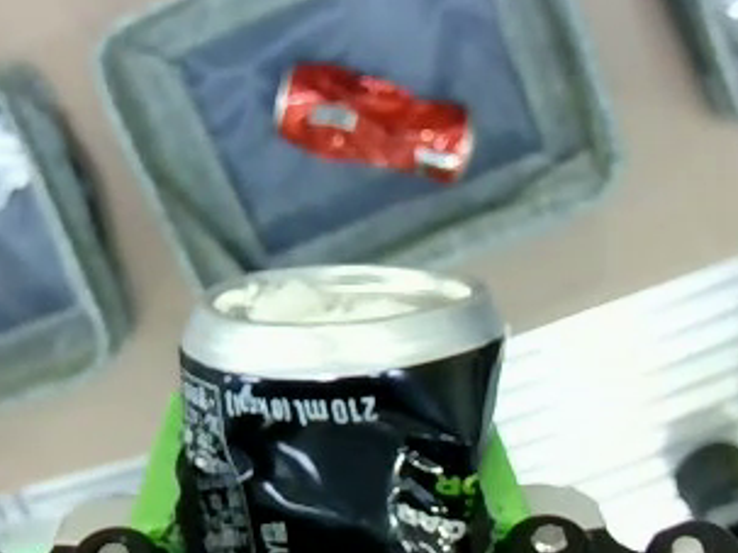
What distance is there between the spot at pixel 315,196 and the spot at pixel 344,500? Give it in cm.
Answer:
~51.1 cm
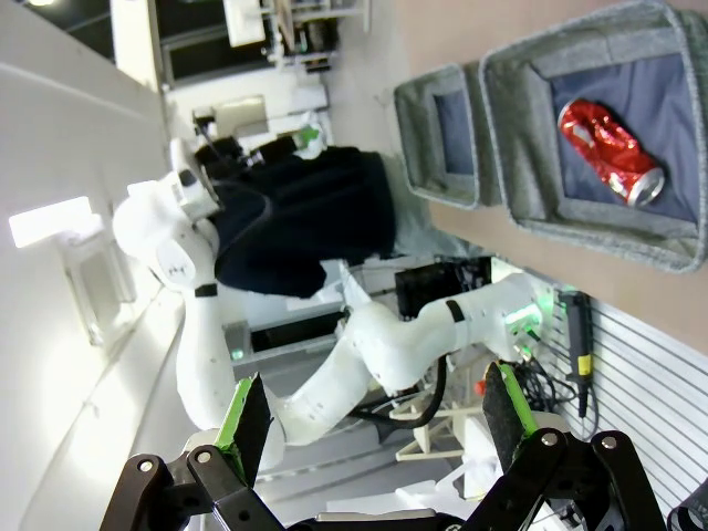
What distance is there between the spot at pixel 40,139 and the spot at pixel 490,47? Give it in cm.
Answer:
~280.0 cm
